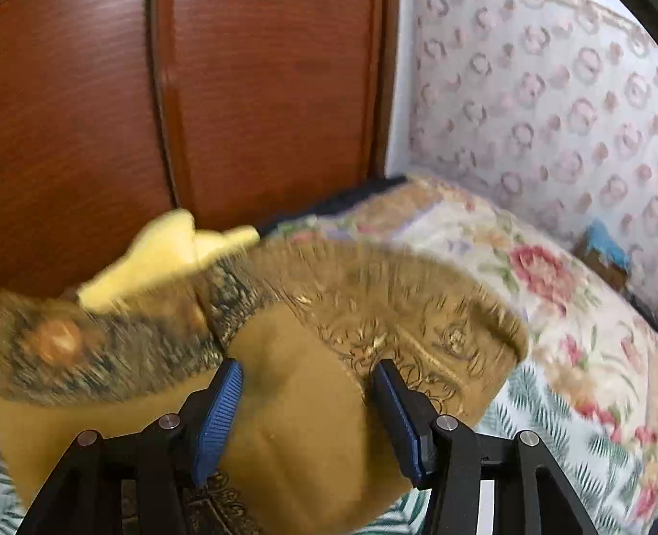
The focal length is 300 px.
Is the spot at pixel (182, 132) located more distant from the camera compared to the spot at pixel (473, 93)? no
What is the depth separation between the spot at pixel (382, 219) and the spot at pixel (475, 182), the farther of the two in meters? 0.816
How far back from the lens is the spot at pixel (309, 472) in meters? 0.087
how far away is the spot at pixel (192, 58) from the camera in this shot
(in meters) 0.455
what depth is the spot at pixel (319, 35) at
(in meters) 0.635
